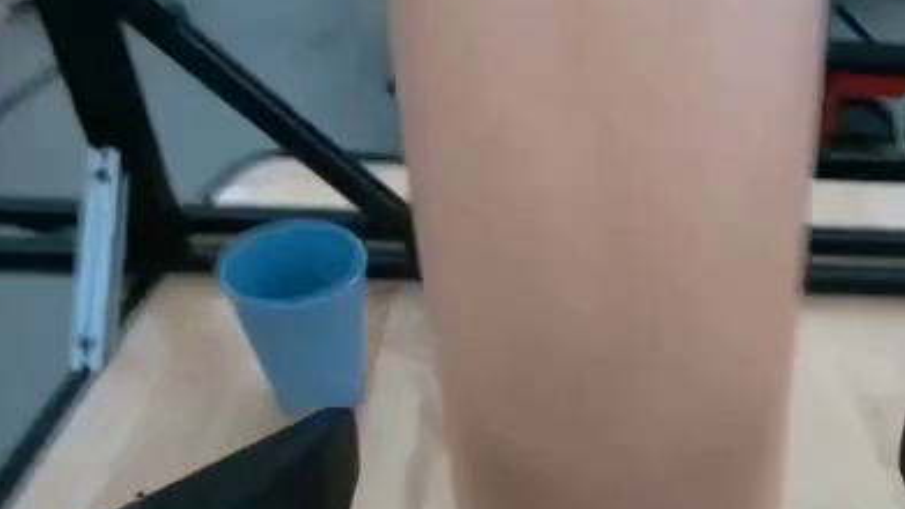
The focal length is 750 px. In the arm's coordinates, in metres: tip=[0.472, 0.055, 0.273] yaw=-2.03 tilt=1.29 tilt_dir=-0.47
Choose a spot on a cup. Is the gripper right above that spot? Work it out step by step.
Cup: pixel (600, 237)
Where the gripper would land: (627, 448)
Gap right in the picture ~ -0.004 m
Gap up in the picture ~ 0.011 m
Picture right, in the arm's axes = (cos(yaw), sin(yaw)) = (cos(-2.03), sin(-2.03)) = (-0.443, -0.896)
Picture up, in the arm's axes = (-sin(yaw), cos(yaw)) = (0.896, -0.443)
Move = gap right * picture right + gap up * picture up = -0.004 * (-0.443, -0.896) + 0.011 * (0.896, -0.443) = (0.012, -0.001) m
Goal = tip + move = (0.472, 0.055) + (0.012, -0.001) = (0.484, 0.054) m
Length of the move = sqrt(0.012**2 + (-0.001)**2) = 0.012 m
Lined up (within 0.02 m)? 0.012 < 0.02, so yes
